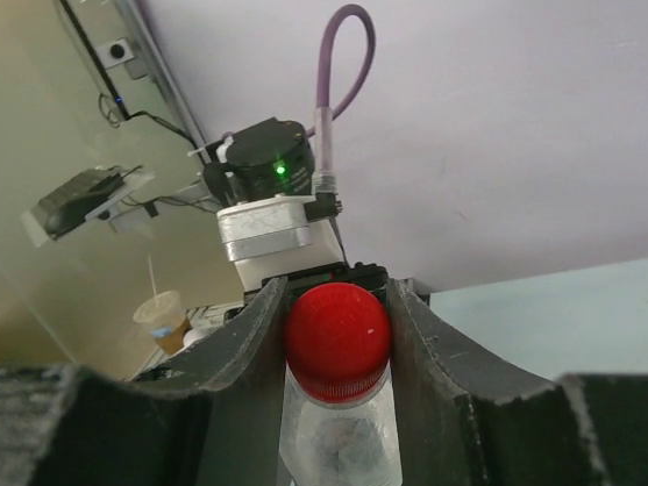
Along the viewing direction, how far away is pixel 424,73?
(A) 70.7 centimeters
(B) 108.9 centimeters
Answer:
A
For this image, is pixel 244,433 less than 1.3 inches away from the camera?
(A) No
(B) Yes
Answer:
A
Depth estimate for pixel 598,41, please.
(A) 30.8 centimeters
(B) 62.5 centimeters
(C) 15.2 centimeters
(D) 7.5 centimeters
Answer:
B
